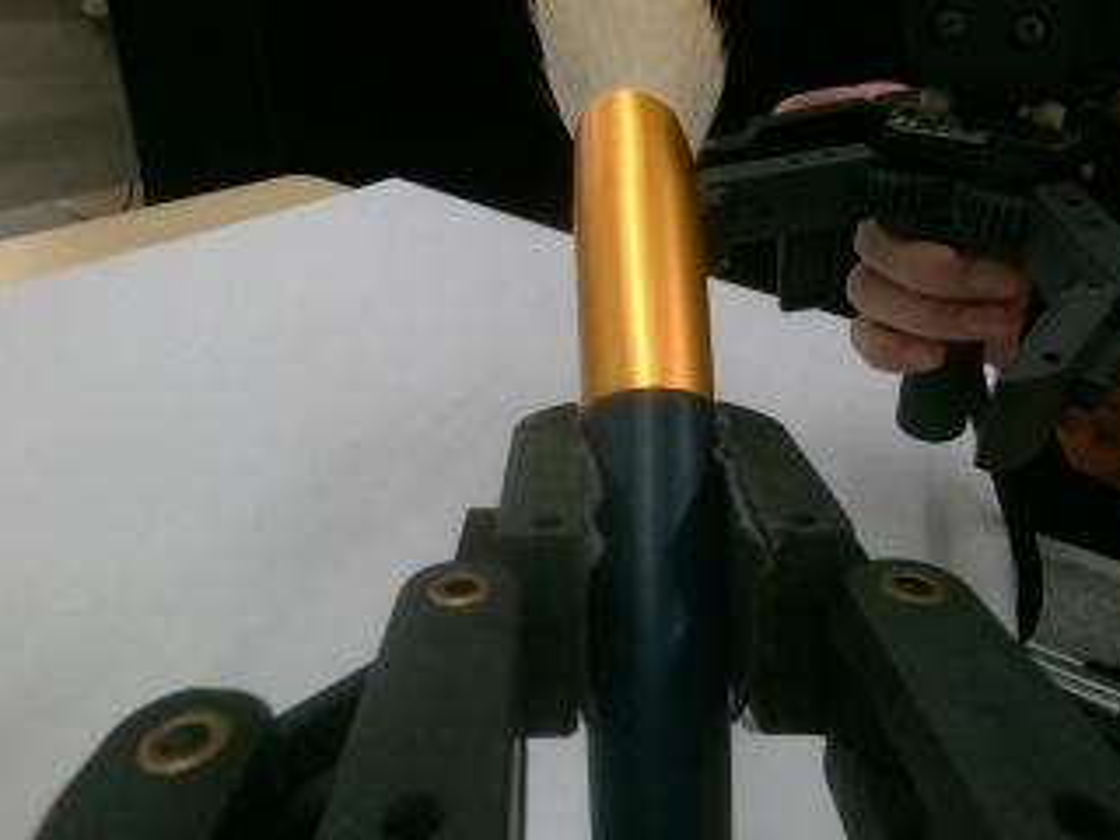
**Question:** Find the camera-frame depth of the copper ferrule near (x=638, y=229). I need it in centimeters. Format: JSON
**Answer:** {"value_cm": 8.9}

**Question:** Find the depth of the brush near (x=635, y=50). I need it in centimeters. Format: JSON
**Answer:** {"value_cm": 10.2}

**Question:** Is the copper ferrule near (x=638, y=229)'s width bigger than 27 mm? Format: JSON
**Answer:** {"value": false}

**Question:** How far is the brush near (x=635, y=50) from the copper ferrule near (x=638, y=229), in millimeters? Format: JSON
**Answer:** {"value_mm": 30}

